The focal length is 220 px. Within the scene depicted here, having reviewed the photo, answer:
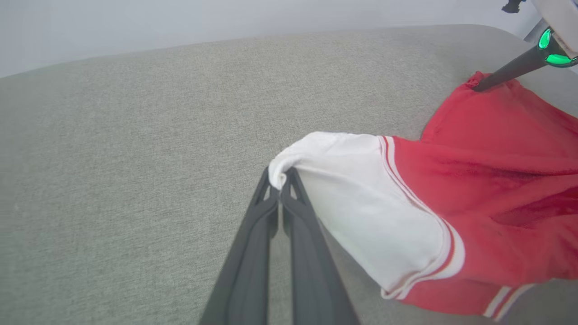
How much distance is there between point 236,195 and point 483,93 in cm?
35.0

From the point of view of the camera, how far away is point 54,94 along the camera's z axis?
0.272 metres

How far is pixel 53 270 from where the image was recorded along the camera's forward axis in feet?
0.514

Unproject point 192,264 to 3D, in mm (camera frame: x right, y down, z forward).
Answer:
(-72, 83, 166)

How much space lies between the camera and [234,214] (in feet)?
0.615

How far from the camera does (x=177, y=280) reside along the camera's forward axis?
15.9 centimetres

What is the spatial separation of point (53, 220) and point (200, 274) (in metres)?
0.137

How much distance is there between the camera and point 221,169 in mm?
210

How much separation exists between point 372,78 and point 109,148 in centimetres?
32.5

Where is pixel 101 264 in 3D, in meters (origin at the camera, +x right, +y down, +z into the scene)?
(-0.141, 0.083, 0.161)

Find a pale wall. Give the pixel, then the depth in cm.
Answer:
(180, 22), 49.1 cm

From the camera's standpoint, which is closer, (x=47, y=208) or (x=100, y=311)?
(x=100, y=311)

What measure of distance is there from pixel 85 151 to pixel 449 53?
532mm

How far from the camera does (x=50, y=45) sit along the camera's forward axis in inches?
17.61

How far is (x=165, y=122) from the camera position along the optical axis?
9.48 inches

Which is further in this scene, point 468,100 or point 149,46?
point 149,46

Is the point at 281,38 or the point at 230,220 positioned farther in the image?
the point at 281,38

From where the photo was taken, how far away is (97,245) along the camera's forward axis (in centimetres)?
16.8

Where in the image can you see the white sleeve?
(352,198)
